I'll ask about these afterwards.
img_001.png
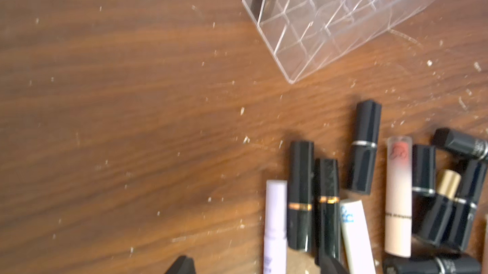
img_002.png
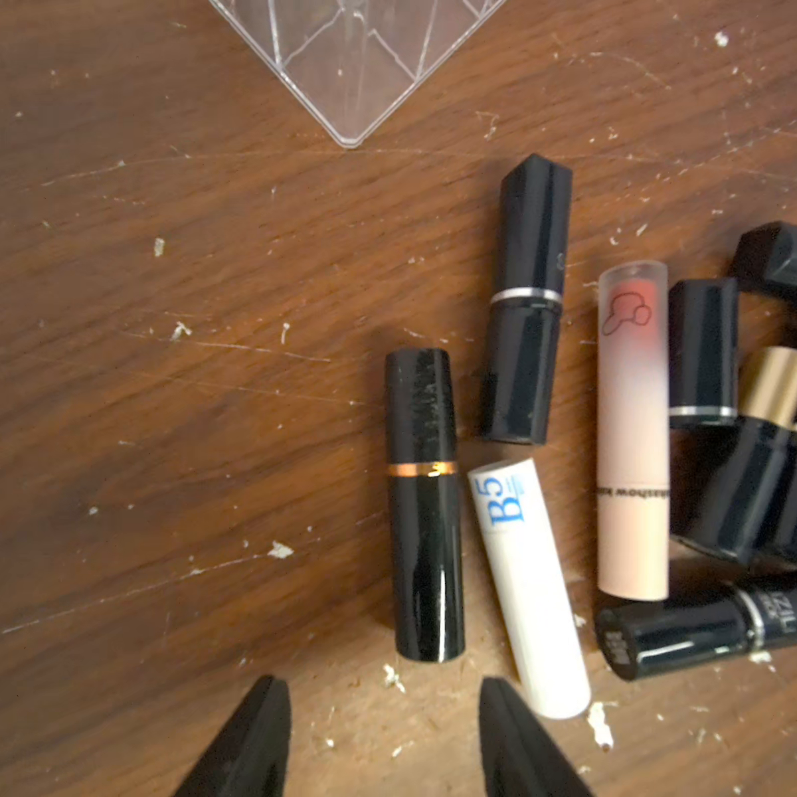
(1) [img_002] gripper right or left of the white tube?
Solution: Left.
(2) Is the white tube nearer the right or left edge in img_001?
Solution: Right.
